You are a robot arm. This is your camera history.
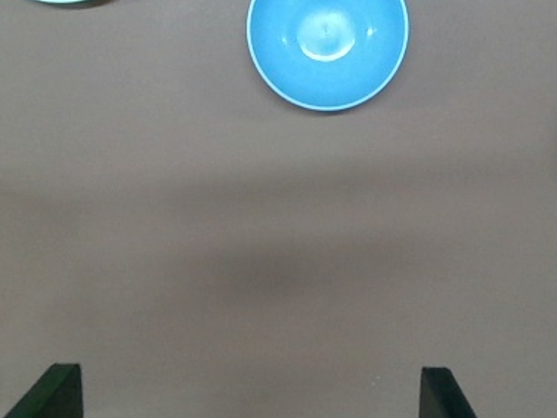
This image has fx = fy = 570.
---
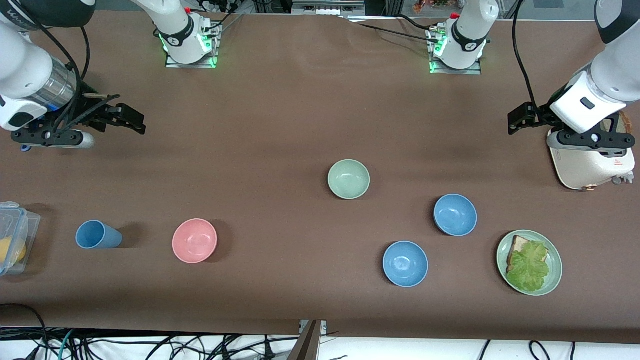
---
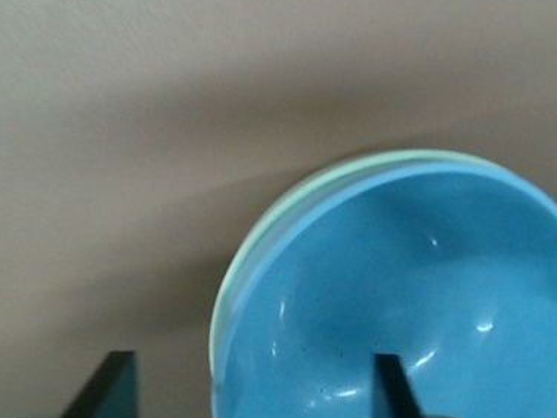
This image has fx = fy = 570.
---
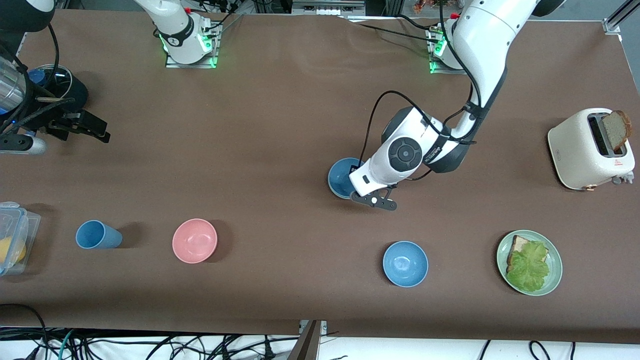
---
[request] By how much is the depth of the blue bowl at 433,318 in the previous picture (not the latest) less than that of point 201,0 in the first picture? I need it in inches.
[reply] 10.5 inches
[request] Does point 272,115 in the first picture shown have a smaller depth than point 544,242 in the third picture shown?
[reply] No
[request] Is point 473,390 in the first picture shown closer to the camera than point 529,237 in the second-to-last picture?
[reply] No
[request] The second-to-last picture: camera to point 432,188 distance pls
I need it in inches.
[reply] 8.1 inches
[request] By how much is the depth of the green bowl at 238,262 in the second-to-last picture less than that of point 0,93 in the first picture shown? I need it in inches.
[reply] 13.5 inches
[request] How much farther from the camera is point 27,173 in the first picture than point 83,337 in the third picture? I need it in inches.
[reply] 12.5 inches
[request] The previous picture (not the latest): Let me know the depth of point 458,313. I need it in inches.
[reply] 9.2 inches
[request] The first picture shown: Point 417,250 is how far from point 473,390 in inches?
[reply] 6.5 inches
